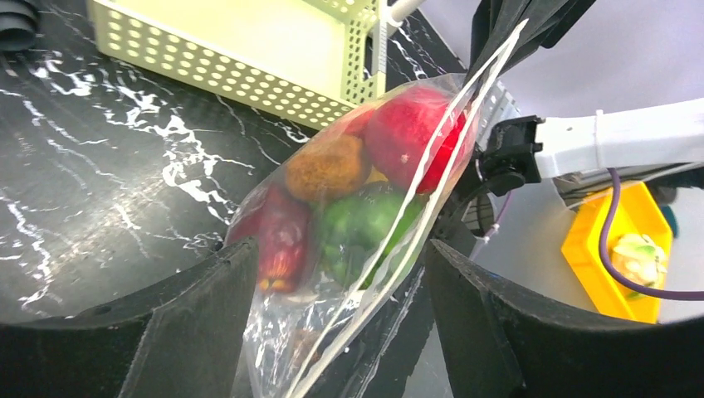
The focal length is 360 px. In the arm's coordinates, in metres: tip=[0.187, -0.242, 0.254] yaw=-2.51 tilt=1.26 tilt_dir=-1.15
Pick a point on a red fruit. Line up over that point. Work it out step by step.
Red fruit: at (399, 130)
Spot straight below the gripper: (203, 287)
Offset right in the picture ≈ 0.055 m
Offset up in the picture ≈ 0.081 m
Picture right, in the arm's axes = (cos(yaw), sin(yaw)) = (cos(-2.51), sin(-2.51)) = (-0.807, -0.590)
Picture up, in the arm's axes = (-sin(yaw), cos(yaw)) = (0.590, -0.807)
Move = offset right × picture right + offset up × picture up = 0.055 × (-0.807, -0.590) + 0.081 × (0.590, -0.807) = (0.003, -0.098) m
Goal = tip + move = (0.187, -0.242) + (0.003, -0.098) = (0.190, -0.340) m
Length of the move = √(0.003² + (-0.098)²) = 0.098 m
Lined up to begin with (within 0.02 m)? 0.098 ≥ 0.02, so no
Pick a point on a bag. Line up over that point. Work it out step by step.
Bag: at (329, 194)
Spot straight below the gripper: (203, 287)
Offset right in the picture ≈ 0.032 m
Offset up in the picture ≈ 0.047 m
Picture right, in the arm's axes = (cos(yaw), sin(yaw)) = (cos(-2.51), sin(-2.51)) = (-0.807, -0.590)
Picture up, in the arm's axes = (-sin(yaw), cos(yaw)) = (0.590, -0.807)
Move = offset right × picture right + offset up × picture up = 0.032 × (-0.807, -0.590) + 0.047 × (0.590, -0.807) = (0.002, -0.057) m
Goal = tip + move = (0.187, -0.242) + (0.002, -0.057) = (0.189, -0.299) m
Length of the move = √(0.002² + (-0.057)²) = 0.057 m
Lined up to begin with (within 0.02 m)? 0.057 ≥ 0.02, so no
